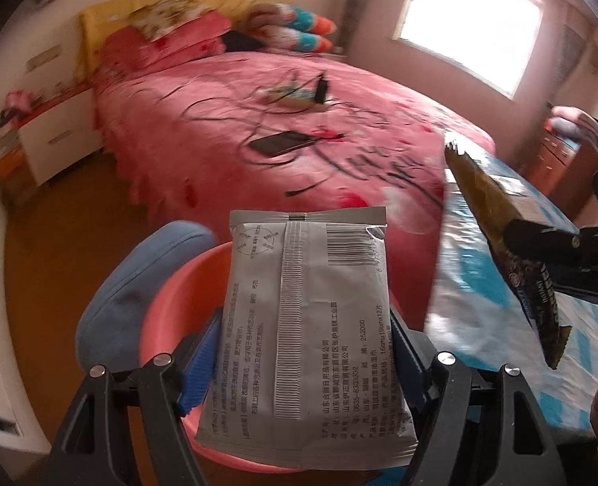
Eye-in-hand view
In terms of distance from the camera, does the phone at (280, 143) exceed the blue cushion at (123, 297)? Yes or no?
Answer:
Yes
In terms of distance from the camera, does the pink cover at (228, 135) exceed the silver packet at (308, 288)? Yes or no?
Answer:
Yes
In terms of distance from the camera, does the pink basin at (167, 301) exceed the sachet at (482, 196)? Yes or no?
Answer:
Yes
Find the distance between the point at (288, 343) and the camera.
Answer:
9.3 centimeters
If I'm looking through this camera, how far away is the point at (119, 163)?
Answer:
69.3 centimeters
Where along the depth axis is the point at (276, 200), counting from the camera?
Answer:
34.3 centimeters
